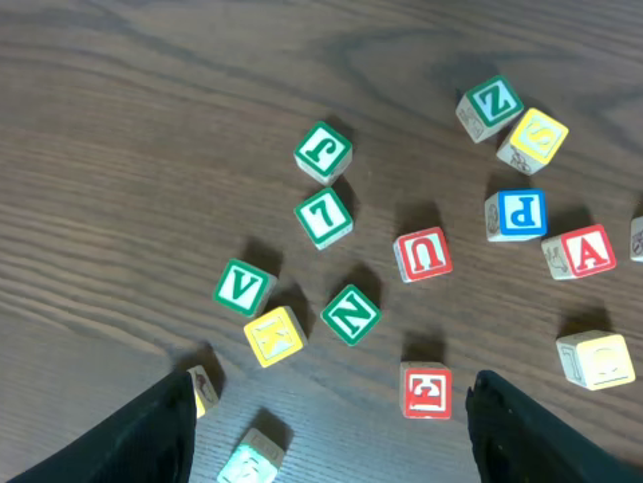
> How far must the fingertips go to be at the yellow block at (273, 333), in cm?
19.2 centimeters
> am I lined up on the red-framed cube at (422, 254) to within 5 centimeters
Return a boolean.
false
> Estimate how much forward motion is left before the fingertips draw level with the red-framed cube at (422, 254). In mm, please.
181 millimeters
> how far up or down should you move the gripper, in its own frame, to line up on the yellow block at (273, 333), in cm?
down: 10.5 centimeters
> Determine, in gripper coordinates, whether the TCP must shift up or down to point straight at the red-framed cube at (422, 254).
down
